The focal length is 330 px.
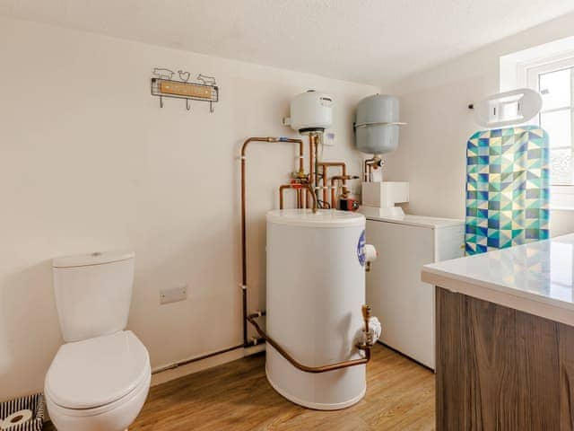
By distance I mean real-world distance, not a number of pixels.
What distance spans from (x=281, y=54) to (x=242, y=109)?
1.41ft

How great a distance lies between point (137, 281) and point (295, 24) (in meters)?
1.71

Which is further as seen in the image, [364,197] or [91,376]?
[364,197]

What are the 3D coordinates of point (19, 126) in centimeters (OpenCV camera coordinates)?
(-134, -45, 165)

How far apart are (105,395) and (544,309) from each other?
55.9 inches

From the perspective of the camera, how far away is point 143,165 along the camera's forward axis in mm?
1965

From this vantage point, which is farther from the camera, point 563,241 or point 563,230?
point 563,230

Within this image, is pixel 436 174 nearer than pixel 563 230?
No

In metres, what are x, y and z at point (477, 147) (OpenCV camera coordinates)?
(1.21, -0.43, 2.10)

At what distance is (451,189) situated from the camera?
2432 millimetres

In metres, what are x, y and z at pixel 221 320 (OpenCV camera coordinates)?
(-0.45, 0.72, 2.28)

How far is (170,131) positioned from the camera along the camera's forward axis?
2.03 metres

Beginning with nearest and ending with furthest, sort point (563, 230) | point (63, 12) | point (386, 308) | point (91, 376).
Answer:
point (91, 376) < point (63, 12) < point (563, 230) < point (386, 308)

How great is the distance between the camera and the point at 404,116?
2.77 meters

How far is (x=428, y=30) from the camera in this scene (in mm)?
1872

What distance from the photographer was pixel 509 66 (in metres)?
2.14

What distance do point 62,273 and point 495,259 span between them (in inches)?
73.6

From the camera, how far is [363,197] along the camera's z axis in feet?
9.04

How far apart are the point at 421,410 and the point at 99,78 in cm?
252

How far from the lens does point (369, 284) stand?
2.61m

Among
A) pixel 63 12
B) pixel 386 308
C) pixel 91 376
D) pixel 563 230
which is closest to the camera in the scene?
pixel 91 376

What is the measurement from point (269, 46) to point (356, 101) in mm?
1043

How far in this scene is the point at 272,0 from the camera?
1545 millimetres
